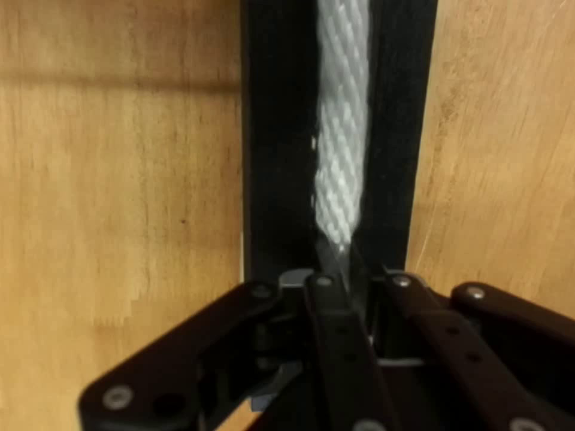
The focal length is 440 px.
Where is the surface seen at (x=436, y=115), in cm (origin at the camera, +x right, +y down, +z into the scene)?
(7.3, -4.9, 22.2)

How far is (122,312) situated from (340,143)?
16.0cm

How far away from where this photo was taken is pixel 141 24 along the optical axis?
0.635ft

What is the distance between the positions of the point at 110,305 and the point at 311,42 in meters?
0.17

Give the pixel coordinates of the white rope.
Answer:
(344, 108)

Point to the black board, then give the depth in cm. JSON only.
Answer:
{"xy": [279, 150], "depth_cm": 15.8}

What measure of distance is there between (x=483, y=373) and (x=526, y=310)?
4.0 centimetres

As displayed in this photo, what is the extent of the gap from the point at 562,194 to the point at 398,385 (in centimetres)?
20.1

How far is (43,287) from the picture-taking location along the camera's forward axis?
0.23 m

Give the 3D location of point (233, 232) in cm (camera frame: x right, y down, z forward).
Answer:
(-2.9, 0.9, 23.0)

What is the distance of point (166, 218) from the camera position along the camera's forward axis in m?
0.22

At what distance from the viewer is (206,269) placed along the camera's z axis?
23.6 centimetres

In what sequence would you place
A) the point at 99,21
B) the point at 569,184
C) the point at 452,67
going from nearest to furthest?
1. the point at 99,21
2. the point at 452,67
3. the point at 569,184

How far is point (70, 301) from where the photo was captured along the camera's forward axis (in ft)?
0.77

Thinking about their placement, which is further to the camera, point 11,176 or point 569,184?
point 569,184

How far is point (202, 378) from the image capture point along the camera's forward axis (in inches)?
3.69

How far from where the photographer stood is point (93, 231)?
0.22m

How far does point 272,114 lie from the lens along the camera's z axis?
153mm

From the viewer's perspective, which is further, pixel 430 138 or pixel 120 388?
pixel 430 138
